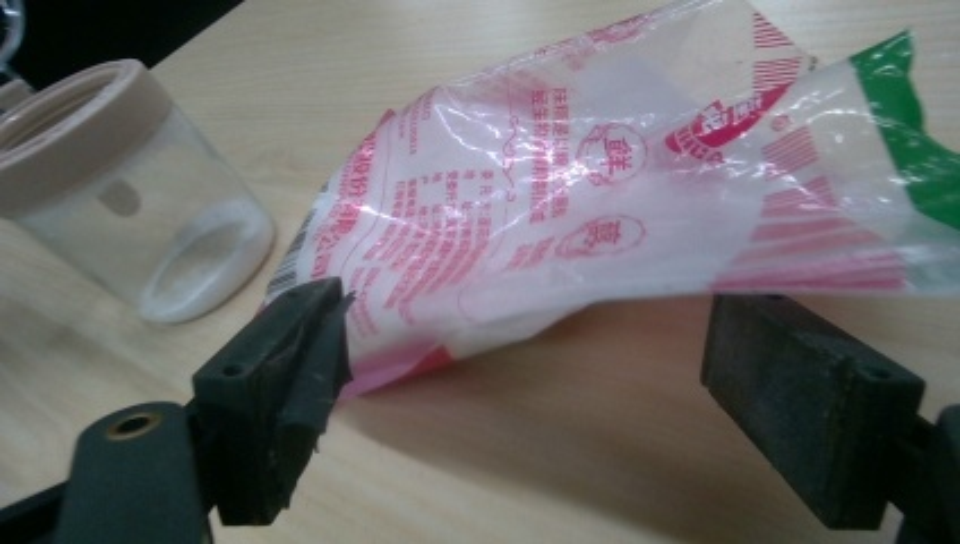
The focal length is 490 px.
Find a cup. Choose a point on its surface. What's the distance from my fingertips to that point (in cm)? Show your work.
Where the fingertips would meet: pixel (518, 300), depth: about 11.2 cm
Cup: pixel (121, 189), depth: about 18.6 cm
Ahead = object depth - fingertip depth = 18.6 - 11.2 = 7.4 cm
Right of the fingertips: about -14.5 cm
Down from the fingertips: about -3.8 cm
Distance = sqrt(ahead^2 + right^2 + down^2) = sqrt(7.4^2 + (-14.5)^2 + (-3.8)^2) = 16.7 cm
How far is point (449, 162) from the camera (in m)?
0.150
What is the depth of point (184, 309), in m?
0.226
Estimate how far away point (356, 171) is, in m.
0.165
